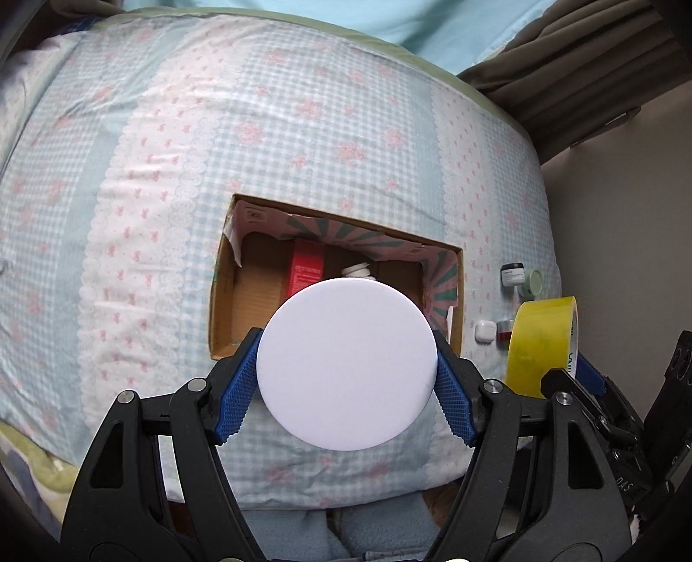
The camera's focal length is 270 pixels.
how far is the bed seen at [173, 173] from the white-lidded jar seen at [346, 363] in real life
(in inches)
around 15.1 in
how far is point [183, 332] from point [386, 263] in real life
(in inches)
around 12.6 in
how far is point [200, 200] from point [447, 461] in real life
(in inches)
around 25.4 in
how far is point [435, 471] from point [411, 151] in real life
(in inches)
around 25.3 in
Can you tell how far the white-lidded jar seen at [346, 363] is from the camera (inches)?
around 3.4 in
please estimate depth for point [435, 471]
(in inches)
around 15.4 in
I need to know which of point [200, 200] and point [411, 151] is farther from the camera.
point [411, 151]
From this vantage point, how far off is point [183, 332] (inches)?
around 11.8 in
